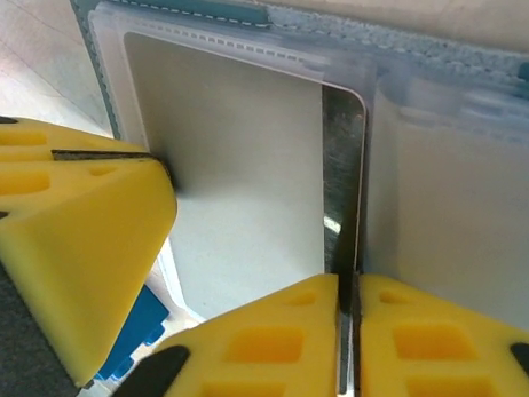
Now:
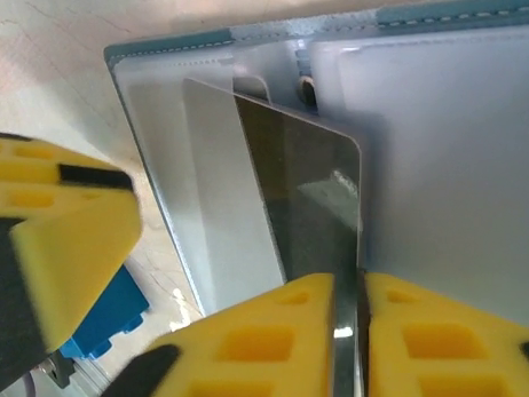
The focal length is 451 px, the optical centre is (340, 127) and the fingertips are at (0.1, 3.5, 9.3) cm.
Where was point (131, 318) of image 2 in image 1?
[152, 329]
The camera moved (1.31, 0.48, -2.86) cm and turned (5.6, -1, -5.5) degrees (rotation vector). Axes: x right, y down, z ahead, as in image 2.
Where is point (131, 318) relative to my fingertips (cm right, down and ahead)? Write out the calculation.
Same point in image 1: (152, 329)
Lens distortion: small
With the camera's turn undone = (152, 329) rotated by (-5.6, 1, 5.5) degrees = (131, 363)
Parallax in y = 363 - 318 = 45 px
Pixels from centre = 363 - 127 = 236 px
Depth = (focal length * move down - pixels from centre * move ahead) / parallax = (451 * 0.48 - 236 * (-2.86)) / 45 = (216.48 - (-674.96)) / 45 = 891.44 / 45 = 19.8 cm
Right of the camera ≈ -9.3 cm
Down from the camera ≈ 8.5 cm
From the fingertips = (right, down, depth) - fingertips = (-9.3, 8.5, 19.8) - (0.1, 3.5, 9.3) = (-9.4, 5.0, 10.5) cm
Between the fingers? no
